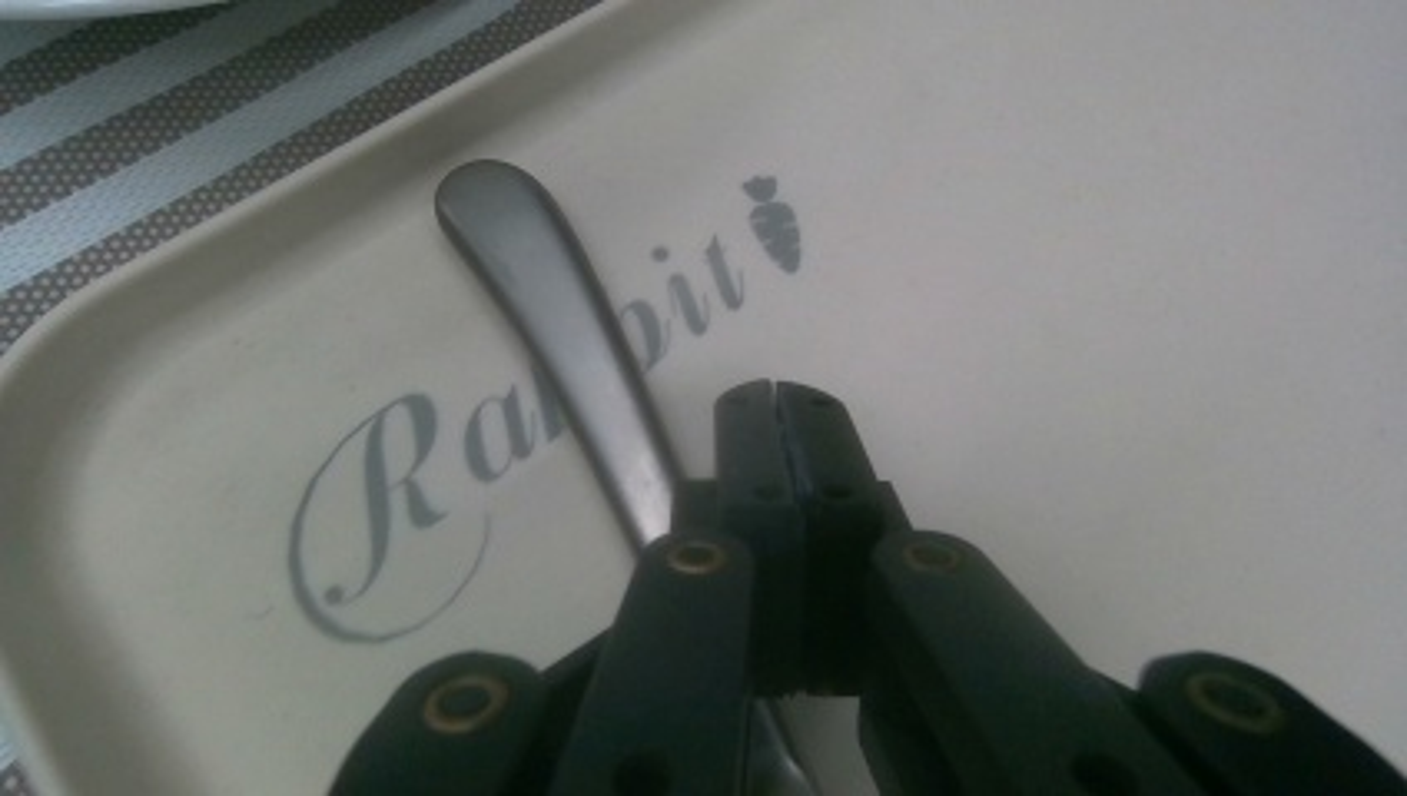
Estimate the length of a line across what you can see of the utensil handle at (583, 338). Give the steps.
Real size ≈ 1.4 cm
Edge pixels: (540, 364), (617, 318)
Apparent size = √((617 − 540)² + (364 − 318)²) = 90 px
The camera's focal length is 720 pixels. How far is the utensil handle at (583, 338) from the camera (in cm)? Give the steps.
Depth = focal length × real size ÷ apparent size = 720 × 1.4 ÷ 90 = 11.2 cm
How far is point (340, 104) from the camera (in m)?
0.133
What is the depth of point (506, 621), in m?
0.103
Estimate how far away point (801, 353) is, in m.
0.120
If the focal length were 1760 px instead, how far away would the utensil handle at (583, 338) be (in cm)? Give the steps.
Depth = focal length × real size ÷ apparent size = 1760 × 1.4 ÷ 90 = 27.4 cm
